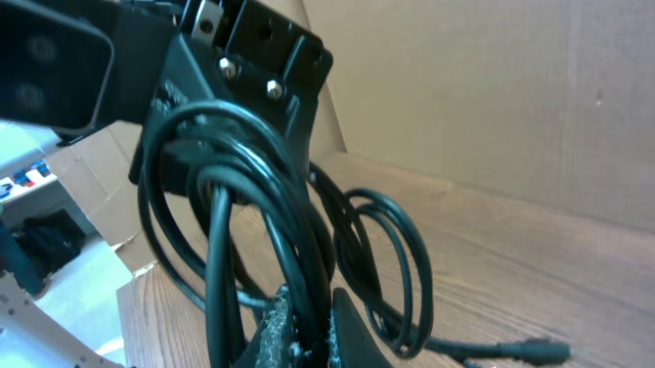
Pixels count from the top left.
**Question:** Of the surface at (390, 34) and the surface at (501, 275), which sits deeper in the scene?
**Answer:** surface at (390, 34)

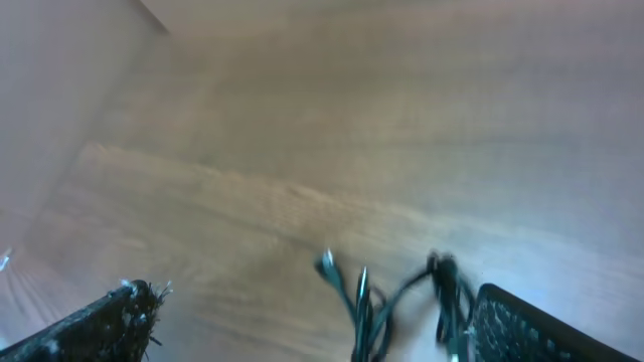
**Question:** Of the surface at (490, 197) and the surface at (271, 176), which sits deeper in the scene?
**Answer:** surface at (271, 176)

